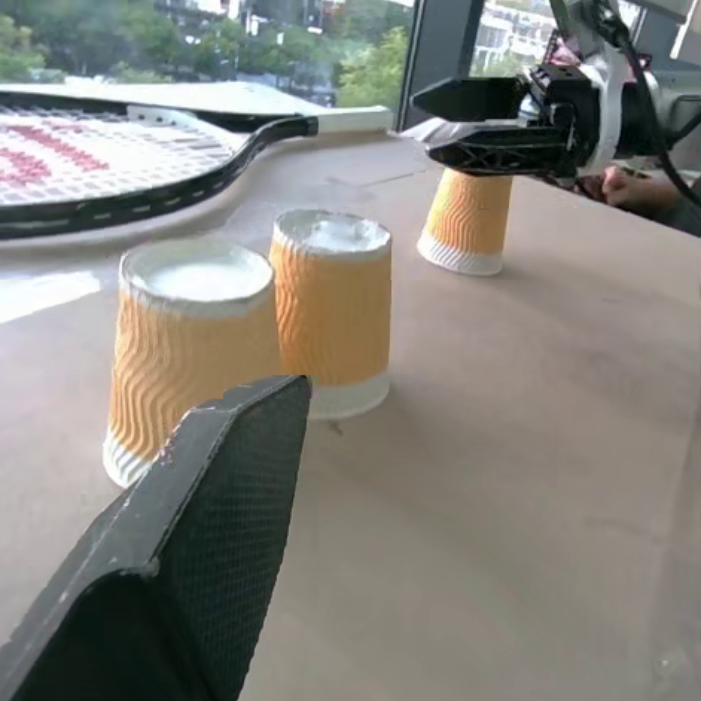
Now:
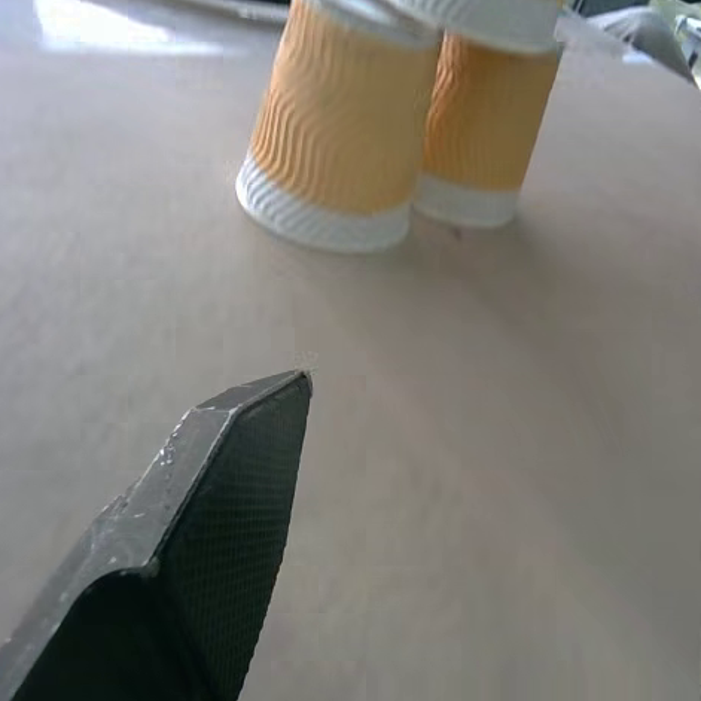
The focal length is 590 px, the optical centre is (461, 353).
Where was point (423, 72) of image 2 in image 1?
[262, 328]
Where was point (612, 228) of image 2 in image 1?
[481, 364]
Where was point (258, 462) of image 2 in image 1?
on the gripper
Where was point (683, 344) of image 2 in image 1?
[571, 469]
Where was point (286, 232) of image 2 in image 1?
hidden
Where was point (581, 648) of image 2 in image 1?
out of view
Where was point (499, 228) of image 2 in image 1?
[376, 407]
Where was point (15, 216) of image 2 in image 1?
out of view
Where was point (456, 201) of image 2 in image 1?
[328, 400]
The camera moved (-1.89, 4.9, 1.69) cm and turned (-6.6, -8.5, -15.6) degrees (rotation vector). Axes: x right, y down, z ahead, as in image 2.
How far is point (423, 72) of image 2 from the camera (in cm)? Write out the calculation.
Same point in image 1: (262, 328)
Lens distortion: small
Without the rotation = (262, 328) rotated by (6.6, 8.5, 15.6) degrees = (375, 222)
Parallax in y = 222 - 72 = 150 px
Pixels from centre = 222 - 353 = -131 px
Depth = (focal length * move down - pixels from centre * move ahead) / parallax = (590 * 4.9 - (-131) * 1.69) / 150 = (2891 - (-221.39)) / 150 = 3112.39 / 150 = 20.7 cm
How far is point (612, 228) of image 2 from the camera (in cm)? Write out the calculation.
Same point in image 1: (481, 364)
Lens distortion: small
Without the rotation = (481, 364) rotated by (6.6, 8.5, 15.6) degrees = (575, 313)
Parallax in y = 313 - 228 = 85 px
Pixels from centre = 313 - 353 = -40 px
Depth = (focal length * move down - pixels from centre * move ahead) / parallax = (590 * 4.9 - (-40) * 1.69) / 85 = (2891 - (-67.6)) / 85 = 2958.6 / 85 = 34.8 cm
